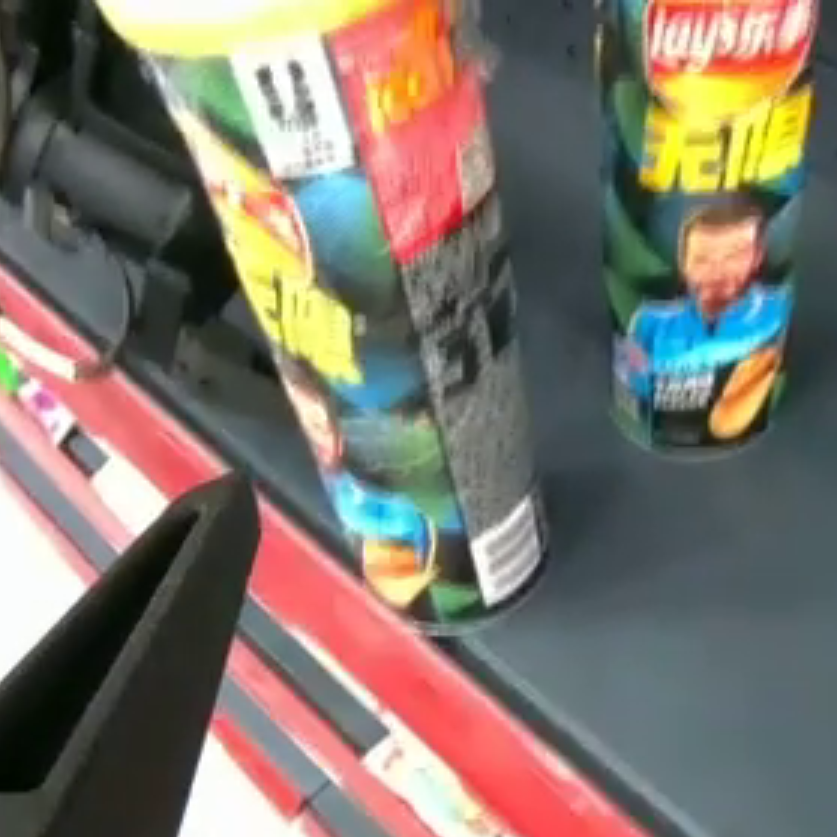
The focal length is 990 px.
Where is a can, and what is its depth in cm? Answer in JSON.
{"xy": [700, 58], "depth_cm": 23.0}
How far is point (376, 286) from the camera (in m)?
0.211
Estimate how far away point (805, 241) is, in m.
0.427
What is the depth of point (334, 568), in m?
0.341
